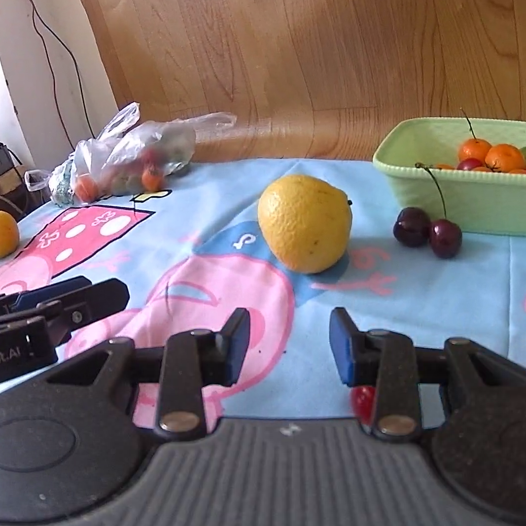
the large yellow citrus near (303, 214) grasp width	6 cm.
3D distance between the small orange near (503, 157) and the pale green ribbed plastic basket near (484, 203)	9 cm.
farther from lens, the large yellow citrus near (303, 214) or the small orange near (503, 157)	The small orange.
